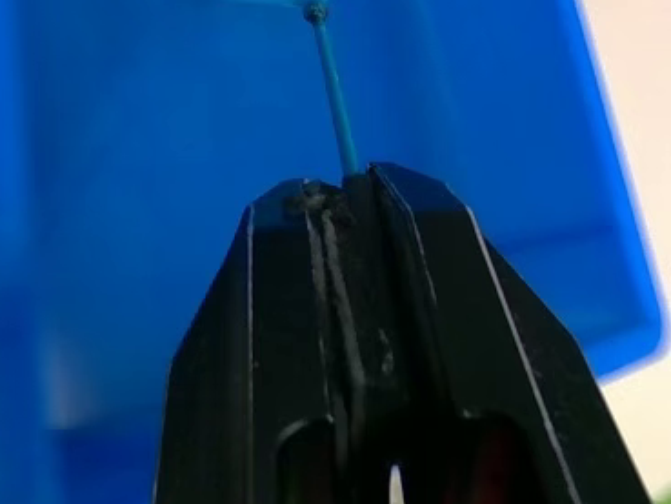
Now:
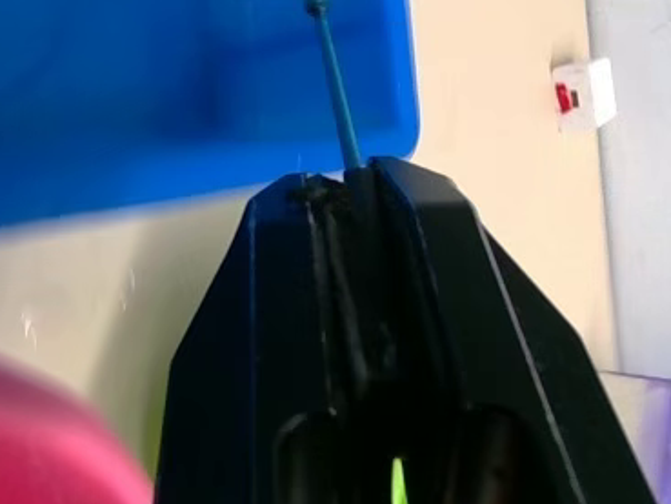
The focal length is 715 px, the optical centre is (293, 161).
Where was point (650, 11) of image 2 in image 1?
out of view
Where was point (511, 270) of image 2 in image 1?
on the gripper
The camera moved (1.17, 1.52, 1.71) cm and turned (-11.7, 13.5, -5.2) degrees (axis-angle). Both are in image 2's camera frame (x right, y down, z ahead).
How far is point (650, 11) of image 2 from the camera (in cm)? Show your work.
Match in image 1: out of view, so can't triangulate
Depth by eye ~ 59.0 cm
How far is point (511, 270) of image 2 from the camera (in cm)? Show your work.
Match in image 1: it moves with the camera, so can't triangulate
Depth by eye ~ 6.8 cm
